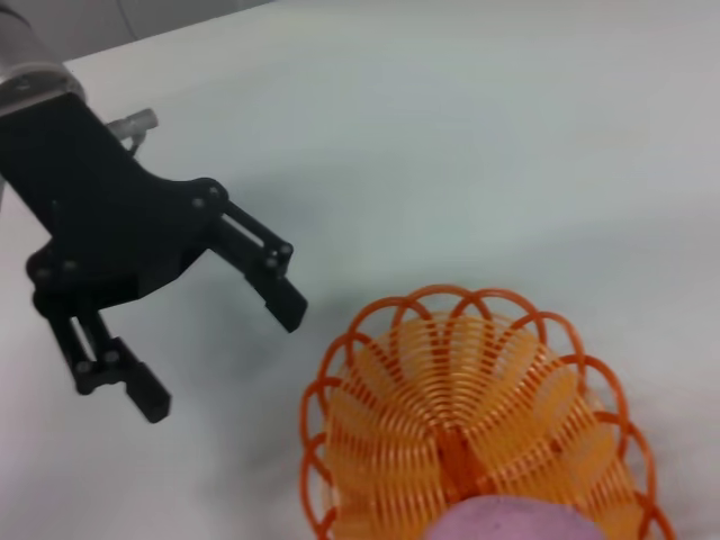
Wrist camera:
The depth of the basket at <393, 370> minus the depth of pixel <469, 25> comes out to -25.0cm.
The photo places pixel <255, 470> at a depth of 31.4cm.
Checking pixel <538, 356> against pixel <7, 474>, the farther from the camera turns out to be pixel <7, 474>.
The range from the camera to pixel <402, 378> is 31.0cm.
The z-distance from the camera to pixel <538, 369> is 28.9cm.
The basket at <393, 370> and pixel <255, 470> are 7.8cm apart.
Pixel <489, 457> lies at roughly 28.7cm from the camera.
